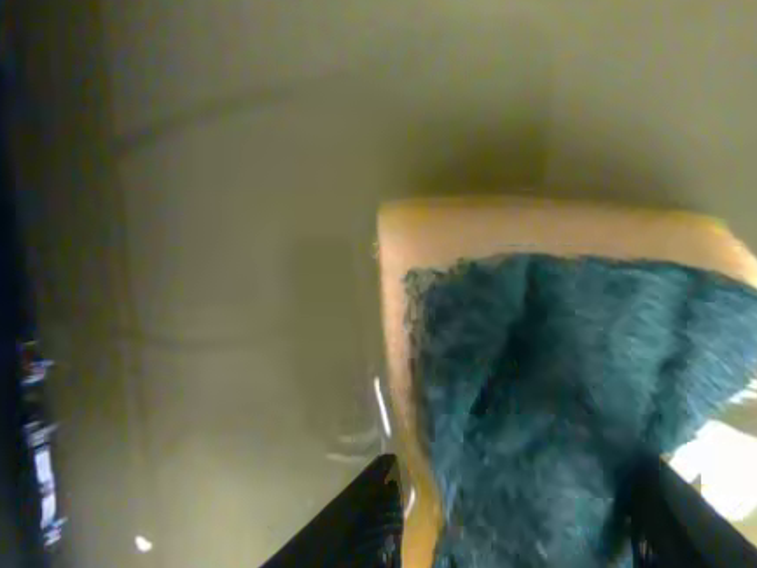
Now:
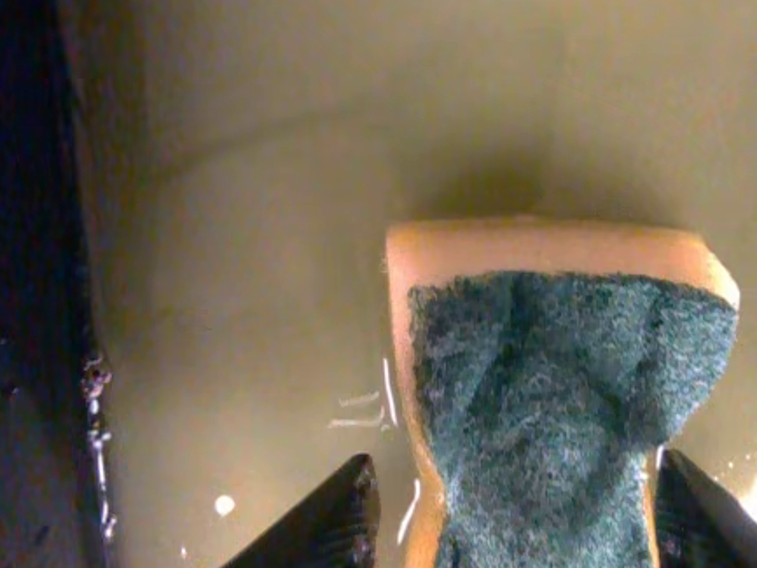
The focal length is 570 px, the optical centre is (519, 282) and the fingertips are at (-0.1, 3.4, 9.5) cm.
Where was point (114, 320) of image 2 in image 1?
[56, 310]
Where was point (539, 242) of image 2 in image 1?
[552, 222]
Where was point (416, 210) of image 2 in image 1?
[409, 189]
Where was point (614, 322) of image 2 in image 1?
[640, 313]
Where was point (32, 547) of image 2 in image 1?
out of view
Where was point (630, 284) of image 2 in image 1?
[657, 270]
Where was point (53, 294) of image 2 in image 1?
out of view
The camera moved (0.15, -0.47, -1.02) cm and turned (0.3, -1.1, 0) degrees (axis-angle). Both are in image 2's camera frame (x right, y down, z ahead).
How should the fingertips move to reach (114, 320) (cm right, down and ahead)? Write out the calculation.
Same point in image 1: (56, 310)
Lens distortion: small
With the camera's turn undone = (56, 310) rotated by (-0.3, 1.1, 0) degrees = (74, 313)
Parallax in x = 74 - 114 = -40 px
Pixels from centre = 74 - 519 = -445 px
Depth = (focal length · move right - pixels from centre · move ahead) / parallax = (570 · 0.15 - (-445) · (-1.02)) / (-40) = (85.5 - 453.9) / (-40) = -368.4 / (-40) = 9.2 cm
Right of the camera = (x - centre x) · depth / focal length = (114 - 519) · 9.2 / 570 = -6.5 cm
Down from the camera = (y - centre y) · depth / focal length = (320 - 282) · 9.2 / 570 = 0.6 cm
Offset = (right, down, depth) - fingertips = (-6.5, 0.6, 9.2) - (-0.1, 3.4, 9.5) = (-6.4, -2.8, -0.3) cm
Between the fingers? no
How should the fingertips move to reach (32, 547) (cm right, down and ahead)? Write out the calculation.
Same point in image 1: out of view, so can't triangulate
Depth by eye ≈ 9.3 cm
Right of the camera ≈ -8.1 cm
Down from the camera ≈ 4.4 cm
Offset = (right, down, depth) - fingertips = (-8.1, 4.4, 9.3) - (-0.1, 3.4, 9.5) = (-8.0, 1.0, -0.2) cm
Between the fingers? no
